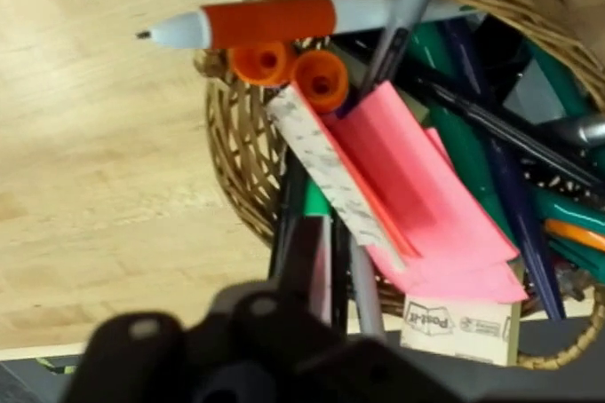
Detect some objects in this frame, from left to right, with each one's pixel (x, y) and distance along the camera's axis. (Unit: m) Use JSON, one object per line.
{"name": "orange cap", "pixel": [269, 64], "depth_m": 0.238}
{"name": "orange cap", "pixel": [322, 78], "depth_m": 0.237}
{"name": "gray marker", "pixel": [366, 296], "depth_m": 0.296}
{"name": "pink sticky note pad", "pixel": [462, 253], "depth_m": 0.248}
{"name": "green pen", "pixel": [464, 149], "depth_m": 0.250}
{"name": "dark blue pen", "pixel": [512, 188], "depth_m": 0.243}

